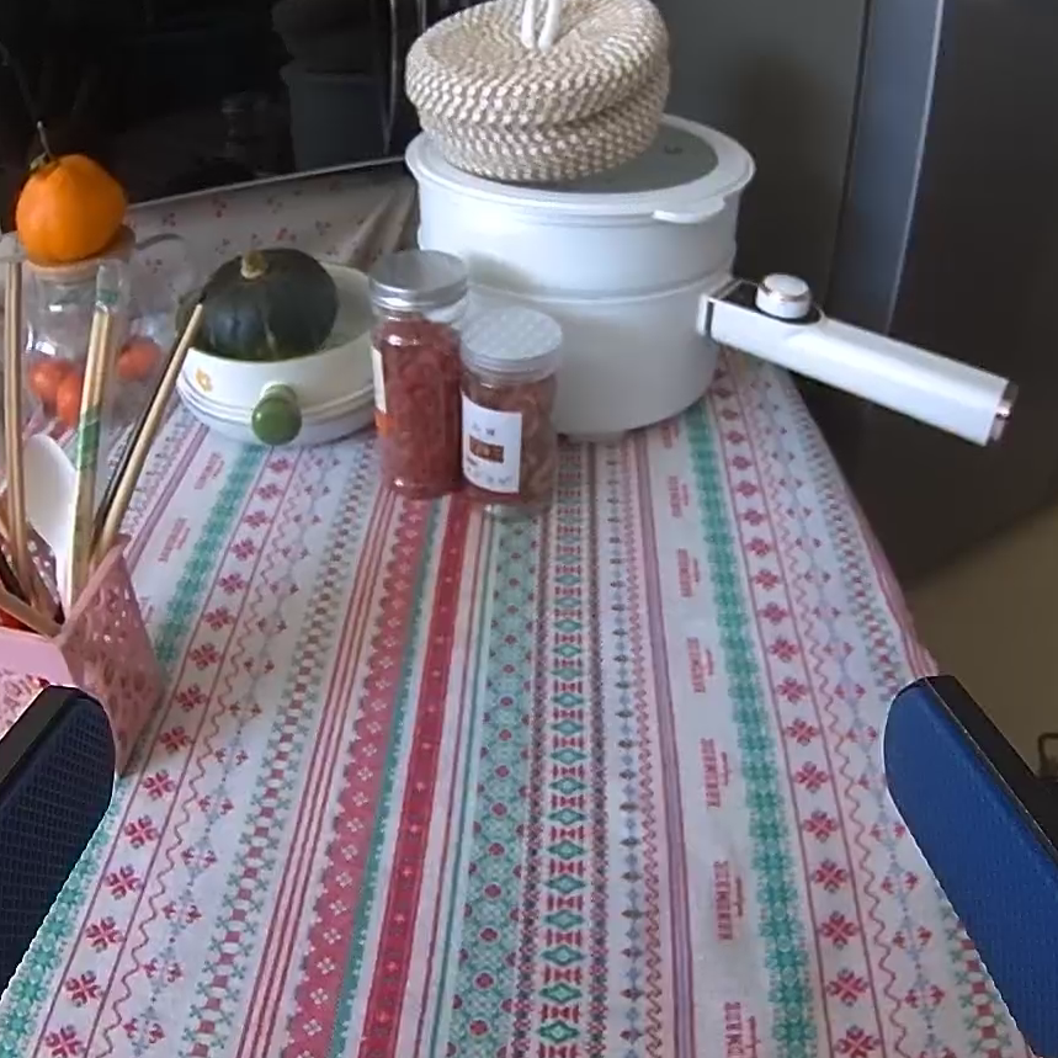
- For someone standing opposite the camera and facing it, is the grey refrigerator seen at <995, 15> to their right or left of the dark green squash seen at <269, 304>?
A) right
B) left
- B
- Turning the photo upside down by spinning it 180 degrees, on which side would the long handle seen at <871, 359> appear, left or right?
A) left
B) right
- A
